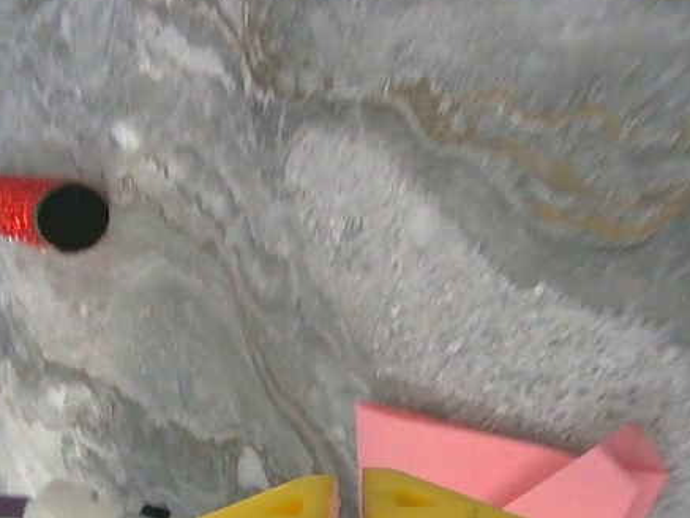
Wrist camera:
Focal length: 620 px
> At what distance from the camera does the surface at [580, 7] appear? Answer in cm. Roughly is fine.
It's roughly 14 cm from the lens.
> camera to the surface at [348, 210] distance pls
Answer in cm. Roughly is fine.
I'd say 19 cm.
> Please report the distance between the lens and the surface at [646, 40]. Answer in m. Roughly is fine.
Close to 0.13 m.
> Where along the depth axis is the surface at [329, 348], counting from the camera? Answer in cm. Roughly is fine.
That's 20 cm.
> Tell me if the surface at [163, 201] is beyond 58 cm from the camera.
no
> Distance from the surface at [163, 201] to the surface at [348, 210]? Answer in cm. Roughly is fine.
About 12 cm apart.
